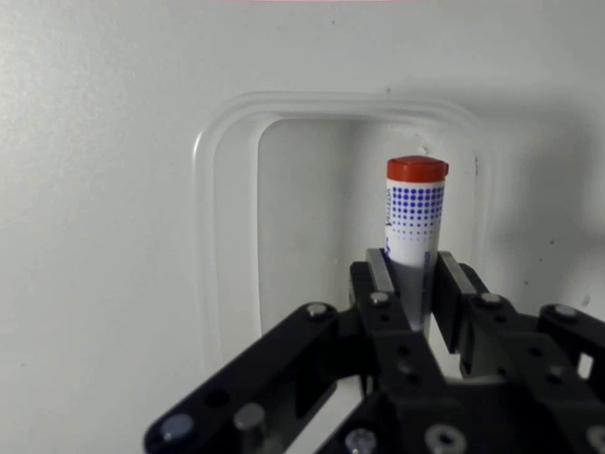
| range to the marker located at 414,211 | 15.0 centimeters |
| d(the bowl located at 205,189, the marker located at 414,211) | 11.7 centimeters |
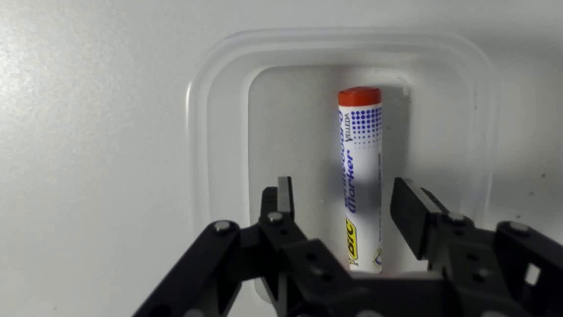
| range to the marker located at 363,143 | 16.8 centimeters |
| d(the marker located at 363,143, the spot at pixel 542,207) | 11.1 centimeters |
